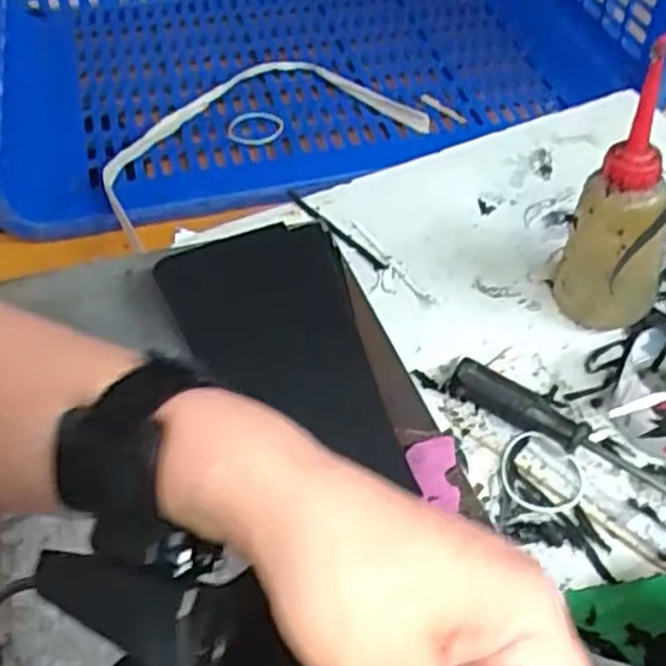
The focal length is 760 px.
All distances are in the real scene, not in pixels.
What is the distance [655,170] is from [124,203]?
42.8 centimetres

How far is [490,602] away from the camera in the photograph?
194 mm

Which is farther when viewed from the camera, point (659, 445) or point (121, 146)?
point (121, 146)

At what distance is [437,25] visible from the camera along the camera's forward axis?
0.872m

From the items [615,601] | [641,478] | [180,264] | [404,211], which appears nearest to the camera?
[615,601]

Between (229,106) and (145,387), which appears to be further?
(229,106)

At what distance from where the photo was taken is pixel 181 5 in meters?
0.886

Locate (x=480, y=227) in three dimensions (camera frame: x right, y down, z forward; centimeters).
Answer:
(11.4, -8.1, 58.0)

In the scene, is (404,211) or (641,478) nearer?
(641,478)

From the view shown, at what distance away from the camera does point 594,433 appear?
0.450 m

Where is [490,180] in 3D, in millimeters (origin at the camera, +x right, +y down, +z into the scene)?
(126, -122, 602)

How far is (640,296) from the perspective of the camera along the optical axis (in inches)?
19.16

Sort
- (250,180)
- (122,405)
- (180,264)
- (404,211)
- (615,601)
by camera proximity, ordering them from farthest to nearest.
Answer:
(250,180), (404,211), (180,264), (615,601), (122,405)

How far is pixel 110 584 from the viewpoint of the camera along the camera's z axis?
256mm

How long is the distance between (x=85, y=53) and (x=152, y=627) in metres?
0.705

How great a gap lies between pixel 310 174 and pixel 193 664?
507 mm

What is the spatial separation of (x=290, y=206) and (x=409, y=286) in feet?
0.388

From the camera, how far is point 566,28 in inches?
31.19

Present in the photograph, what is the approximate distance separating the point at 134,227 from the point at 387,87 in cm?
31.1

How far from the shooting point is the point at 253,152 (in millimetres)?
710

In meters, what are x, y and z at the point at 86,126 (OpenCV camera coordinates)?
(-0.223, -0.188, 0.717)

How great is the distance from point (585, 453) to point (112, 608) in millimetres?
294

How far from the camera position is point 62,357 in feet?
0.832
